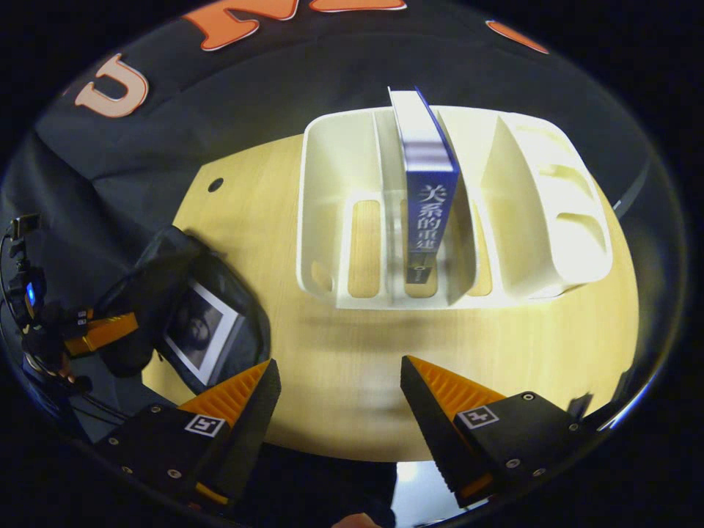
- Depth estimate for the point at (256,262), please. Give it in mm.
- Around 408 mm.
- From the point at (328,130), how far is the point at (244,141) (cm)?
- Approximately 43.4 cm.
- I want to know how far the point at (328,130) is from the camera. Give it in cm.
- Its depth is about 25.8 cm.
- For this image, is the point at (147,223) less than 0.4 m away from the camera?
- No
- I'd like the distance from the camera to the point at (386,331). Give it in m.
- It's roughly 0.302 m from the lens.
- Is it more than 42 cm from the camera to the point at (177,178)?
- Yes
